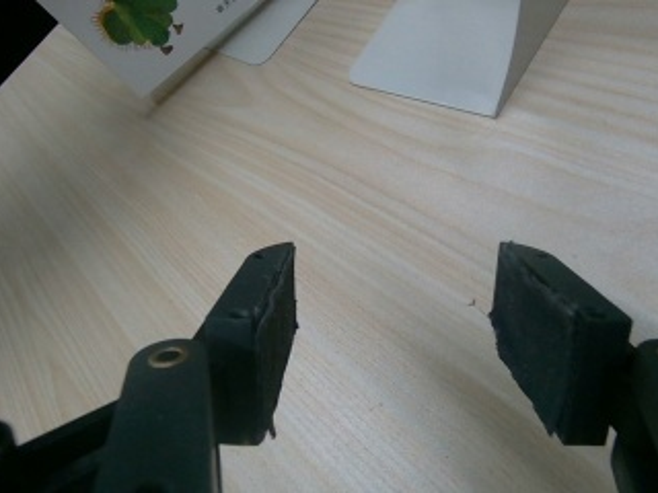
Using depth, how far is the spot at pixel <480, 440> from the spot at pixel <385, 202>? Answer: ~96 mm
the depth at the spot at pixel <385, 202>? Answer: ~185 mm
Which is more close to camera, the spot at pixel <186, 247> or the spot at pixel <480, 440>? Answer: the spot at pixel <480, 440>
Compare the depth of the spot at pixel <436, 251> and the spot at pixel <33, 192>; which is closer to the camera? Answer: the spot at pixel <436, 251>
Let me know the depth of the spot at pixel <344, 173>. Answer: ~202 mm
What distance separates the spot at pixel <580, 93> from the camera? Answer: ~166 mm
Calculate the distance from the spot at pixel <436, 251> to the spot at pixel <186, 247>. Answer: ~127 mm
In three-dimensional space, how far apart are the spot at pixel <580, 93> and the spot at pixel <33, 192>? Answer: ~334 mm
